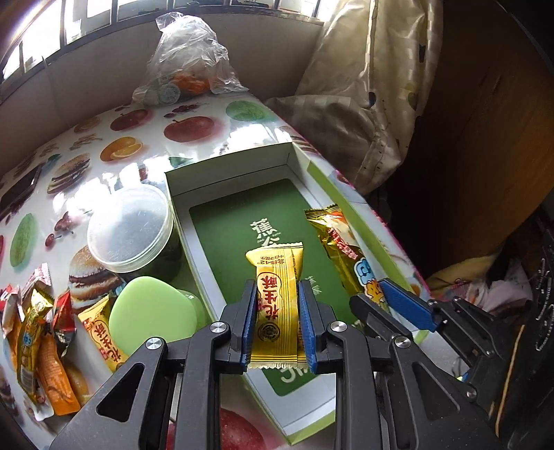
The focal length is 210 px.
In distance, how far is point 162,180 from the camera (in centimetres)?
22.1

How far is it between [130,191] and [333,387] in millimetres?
220

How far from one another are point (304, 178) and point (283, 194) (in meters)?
0.032

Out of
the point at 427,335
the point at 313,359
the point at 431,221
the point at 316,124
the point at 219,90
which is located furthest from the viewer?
the point at 431,221

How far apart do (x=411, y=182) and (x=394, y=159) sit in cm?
32.8

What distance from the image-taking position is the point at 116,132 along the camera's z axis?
270 mm

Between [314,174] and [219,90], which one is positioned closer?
[314,174]

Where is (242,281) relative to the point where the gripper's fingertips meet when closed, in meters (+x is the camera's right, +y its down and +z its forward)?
(-0.027, 0.006, 0.041)

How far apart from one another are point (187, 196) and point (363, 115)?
0.508m

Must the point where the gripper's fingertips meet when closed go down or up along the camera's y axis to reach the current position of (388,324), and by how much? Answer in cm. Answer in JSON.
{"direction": "down", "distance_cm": 2.0}

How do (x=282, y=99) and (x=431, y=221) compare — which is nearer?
(x=282, y=99)

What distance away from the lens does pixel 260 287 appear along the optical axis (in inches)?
4.49

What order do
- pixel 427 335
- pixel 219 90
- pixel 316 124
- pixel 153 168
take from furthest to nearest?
pixel 316 124, pixel 219 90, pixel 153 168, pixel 427 335

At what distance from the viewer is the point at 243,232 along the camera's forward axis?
19.7cm

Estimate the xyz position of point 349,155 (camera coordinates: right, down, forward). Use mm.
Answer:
(199, -207, 520)

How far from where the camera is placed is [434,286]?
0.654m

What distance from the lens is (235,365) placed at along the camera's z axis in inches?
2.59

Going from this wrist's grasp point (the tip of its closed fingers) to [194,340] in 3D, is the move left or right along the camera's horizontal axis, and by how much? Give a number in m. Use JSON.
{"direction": "left", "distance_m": 0.030}

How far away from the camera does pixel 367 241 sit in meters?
0.184

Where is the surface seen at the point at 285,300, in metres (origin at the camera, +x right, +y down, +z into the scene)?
(0.006, 0.036, 0.109)

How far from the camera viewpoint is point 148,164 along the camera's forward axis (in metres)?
0.233

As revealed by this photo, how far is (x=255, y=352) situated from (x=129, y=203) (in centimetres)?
13.0

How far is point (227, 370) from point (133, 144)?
0.332 meters

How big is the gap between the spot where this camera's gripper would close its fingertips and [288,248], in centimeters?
2.6

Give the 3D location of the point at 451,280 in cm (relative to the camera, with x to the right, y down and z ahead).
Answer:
(68.1, 18.5, 59.8)

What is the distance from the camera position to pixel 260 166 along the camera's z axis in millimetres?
236

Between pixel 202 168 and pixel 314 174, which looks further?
pixel 314 174
